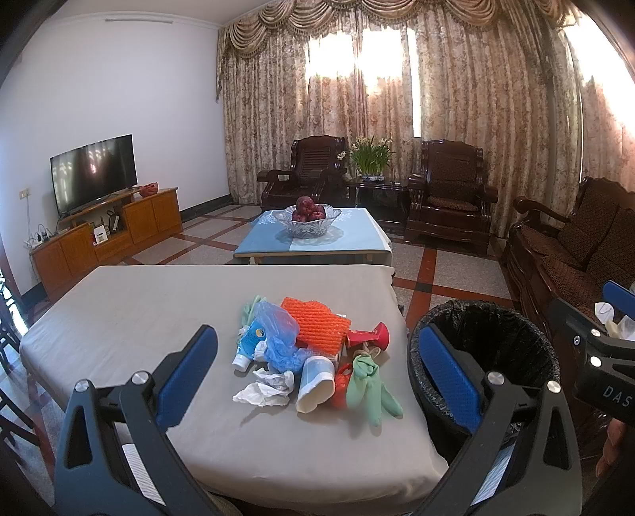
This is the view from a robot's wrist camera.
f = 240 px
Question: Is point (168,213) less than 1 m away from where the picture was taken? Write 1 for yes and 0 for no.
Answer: 0

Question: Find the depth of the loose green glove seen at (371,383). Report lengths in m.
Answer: About 0.33 m.

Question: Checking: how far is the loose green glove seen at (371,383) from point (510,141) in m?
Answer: They're about 2.94 m apart.

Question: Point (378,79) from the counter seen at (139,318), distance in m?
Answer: The distance is about 3.13 m.

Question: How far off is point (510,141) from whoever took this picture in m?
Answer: 1.83 m, roughly.

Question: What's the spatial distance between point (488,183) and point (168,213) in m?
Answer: Straight line: 3.86 m.

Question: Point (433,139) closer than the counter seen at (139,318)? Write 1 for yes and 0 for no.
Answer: 0

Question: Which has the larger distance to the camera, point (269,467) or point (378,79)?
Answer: That's point (378,79).

